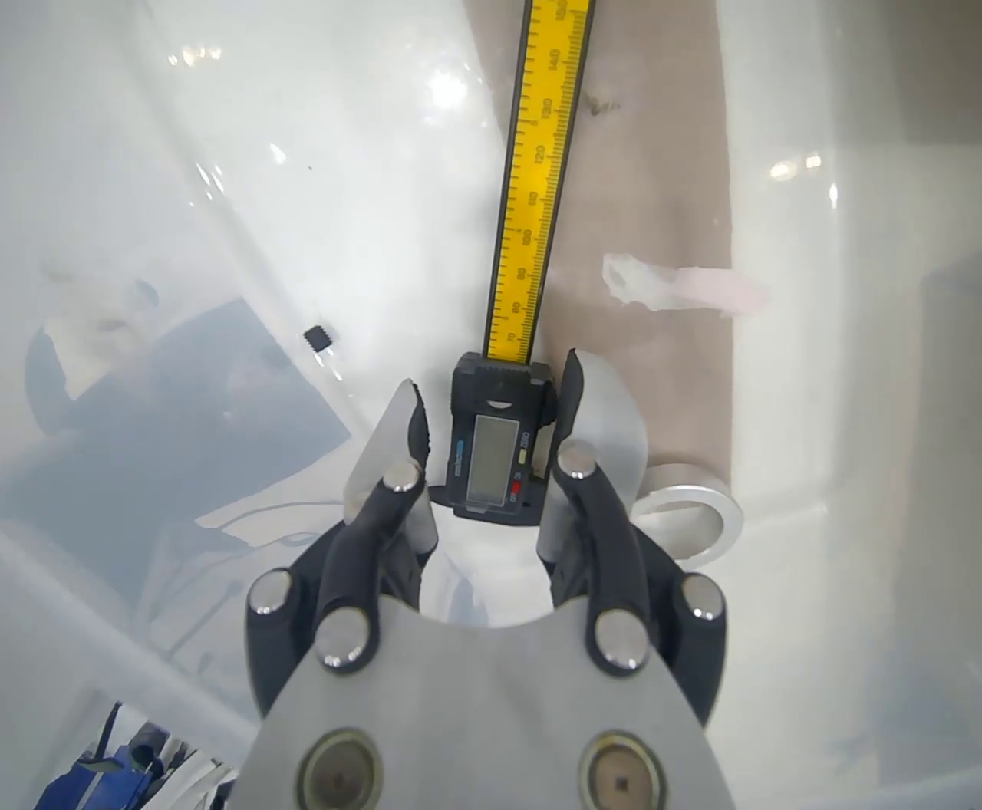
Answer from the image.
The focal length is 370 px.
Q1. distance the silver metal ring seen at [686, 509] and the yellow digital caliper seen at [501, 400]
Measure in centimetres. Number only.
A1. 9.6

